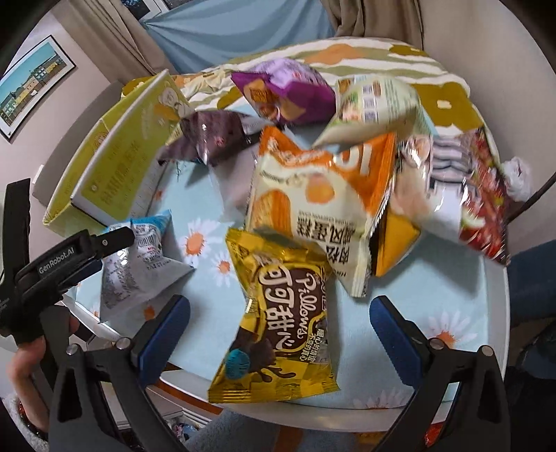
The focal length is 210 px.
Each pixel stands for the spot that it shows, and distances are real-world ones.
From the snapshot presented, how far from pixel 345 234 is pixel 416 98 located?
5.65 inches

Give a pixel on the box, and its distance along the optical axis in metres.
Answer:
(118,167), 0.212 metres

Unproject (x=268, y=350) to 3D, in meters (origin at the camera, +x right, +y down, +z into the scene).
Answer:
(-0.006, 0.065, 0.111)

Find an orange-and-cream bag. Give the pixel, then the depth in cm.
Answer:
[320, 202], 11.3 cm

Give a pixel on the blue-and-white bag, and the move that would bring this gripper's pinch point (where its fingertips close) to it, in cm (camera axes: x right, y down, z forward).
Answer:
(139, 264), offset (-12.5, -1.2, 3.1)

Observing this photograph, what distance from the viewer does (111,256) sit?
0.509ft

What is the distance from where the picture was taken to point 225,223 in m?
0.219

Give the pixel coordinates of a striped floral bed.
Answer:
(348, 56)

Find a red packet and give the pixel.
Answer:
[483, 195]

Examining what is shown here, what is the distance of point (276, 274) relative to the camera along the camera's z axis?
0.398ft

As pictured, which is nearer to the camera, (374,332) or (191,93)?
(374,332)

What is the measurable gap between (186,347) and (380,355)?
17.0 cm

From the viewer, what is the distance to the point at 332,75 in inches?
23.10

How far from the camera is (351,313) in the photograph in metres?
0.145

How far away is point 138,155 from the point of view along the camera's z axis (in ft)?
0.803

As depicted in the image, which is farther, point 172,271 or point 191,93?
point 191,93

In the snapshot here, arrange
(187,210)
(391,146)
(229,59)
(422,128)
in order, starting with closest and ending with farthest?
(391,146) < (422,128) < (187,210) < (229,59)

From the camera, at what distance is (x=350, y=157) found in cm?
10.7

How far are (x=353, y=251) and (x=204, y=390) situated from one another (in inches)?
6.21

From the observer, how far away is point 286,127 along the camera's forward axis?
0.240 m

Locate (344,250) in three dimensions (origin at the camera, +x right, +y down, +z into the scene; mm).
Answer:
(37, 7, 116)

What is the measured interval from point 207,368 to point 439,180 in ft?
0.737

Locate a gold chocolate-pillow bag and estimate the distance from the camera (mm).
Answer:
(278, 313), 112 mm
